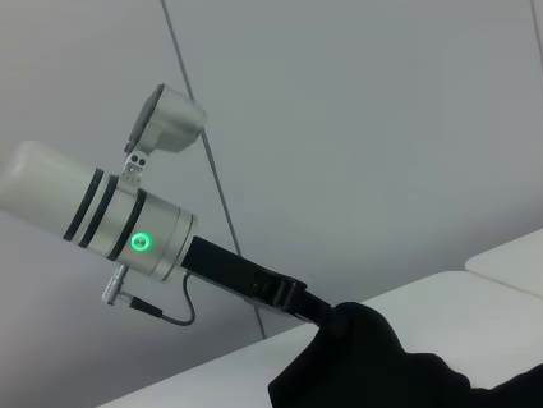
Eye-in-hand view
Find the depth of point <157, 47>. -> Close to 77.7 cm.
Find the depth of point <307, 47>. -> Close to 81.3 cm.
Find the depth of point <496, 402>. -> Close to 54.2 cm.
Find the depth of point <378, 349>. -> Close to 60.3 cm.
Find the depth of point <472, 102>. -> Close to 86.8 cm.
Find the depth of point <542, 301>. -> Close to 69.2 cm.
